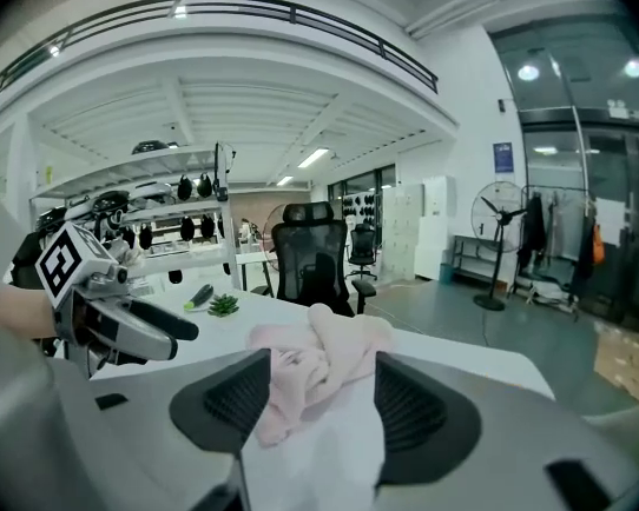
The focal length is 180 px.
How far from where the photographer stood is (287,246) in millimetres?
1184

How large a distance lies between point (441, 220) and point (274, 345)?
296.1cm

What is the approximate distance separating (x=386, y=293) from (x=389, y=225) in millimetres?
1620

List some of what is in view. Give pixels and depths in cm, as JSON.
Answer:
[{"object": "towel", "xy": [309, 365], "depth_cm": 17.8}]

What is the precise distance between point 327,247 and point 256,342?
954mm

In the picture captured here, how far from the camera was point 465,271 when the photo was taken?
2.271 metres

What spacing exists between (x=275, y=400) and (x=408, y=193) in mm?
3417

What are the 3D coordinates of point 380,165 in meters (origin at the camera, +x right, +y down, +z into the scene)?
(1.408, -2.118, 3.822)

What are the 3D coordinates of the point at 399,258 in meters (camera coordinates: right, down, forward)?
(1.507, 0.045, 3.198)

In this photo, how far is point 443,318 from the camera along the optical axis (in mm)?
1520

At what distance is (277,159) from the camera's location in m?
4.093

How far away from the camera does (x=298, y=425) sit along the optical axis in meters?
0.165

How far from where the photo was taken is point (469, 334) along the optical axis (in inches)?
47.57

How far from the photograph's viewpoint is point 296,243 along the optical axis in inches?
46.59

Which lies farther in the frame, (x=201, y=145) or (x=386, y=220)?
(x=386, y=220)

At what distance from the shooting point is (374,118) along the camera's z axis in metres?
2.406

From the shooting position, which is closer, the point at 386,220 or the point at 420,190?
the point at 420,190
